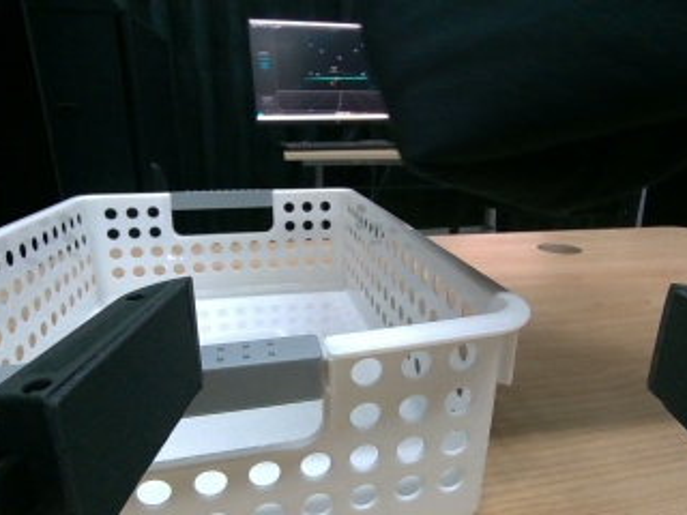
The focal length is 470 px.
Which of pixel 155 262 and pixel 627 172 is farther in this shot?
pixel 155 262

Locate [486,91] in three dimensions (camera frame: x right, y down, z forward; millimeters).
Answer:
(37, -43, 119)

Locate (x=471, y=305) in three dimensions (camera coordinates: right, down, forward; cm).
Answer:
(4.7, 1.8, 16.8)

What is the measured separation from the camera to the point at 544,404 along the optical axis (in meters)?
0.228

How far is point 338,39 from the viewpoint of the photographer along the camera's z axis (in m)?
1.735

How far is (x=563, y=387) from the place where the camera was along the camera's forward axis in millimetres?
242

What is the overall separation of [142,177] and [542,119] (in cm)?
156.2

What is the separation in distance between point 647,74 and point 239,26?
7.161 ft

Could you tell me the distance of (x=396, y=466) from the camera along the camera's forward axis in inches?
5.68

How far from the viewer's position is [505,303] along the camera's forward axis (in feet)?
0.465

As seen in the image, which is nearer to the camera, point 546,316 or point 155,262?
point 546,316

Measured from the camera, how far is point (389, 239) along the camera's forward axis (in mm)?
271

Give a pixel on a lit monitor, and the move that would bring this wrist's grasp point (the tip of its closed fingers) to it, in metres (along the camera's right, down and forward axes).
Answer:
(316, 71), offset (-0.117, -0.708, 1.650)

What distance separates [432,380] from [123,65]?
1.572 m

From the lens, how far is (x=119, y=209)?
0.369 m

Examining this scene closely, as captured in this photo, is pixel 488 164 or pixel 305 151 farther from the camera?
pixel 305 151

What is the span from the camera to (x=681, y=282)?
0.401 m

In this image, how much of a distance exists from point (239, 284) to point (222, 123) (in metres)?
1.880
